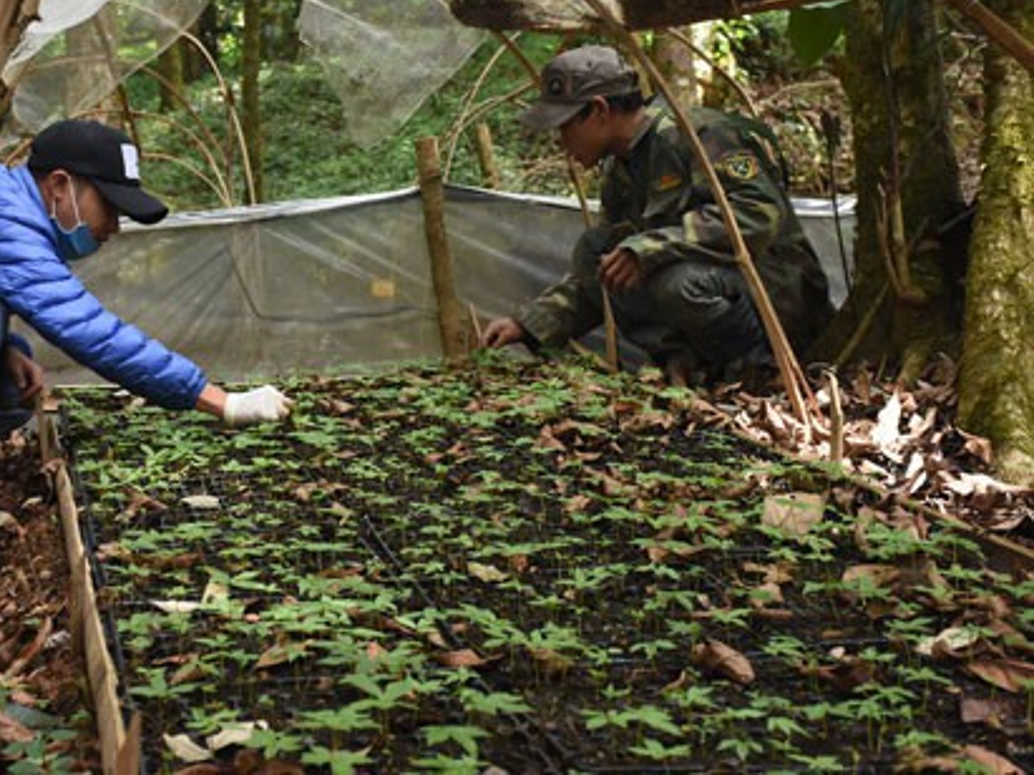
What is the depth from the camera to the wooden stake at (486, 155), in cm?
706.6
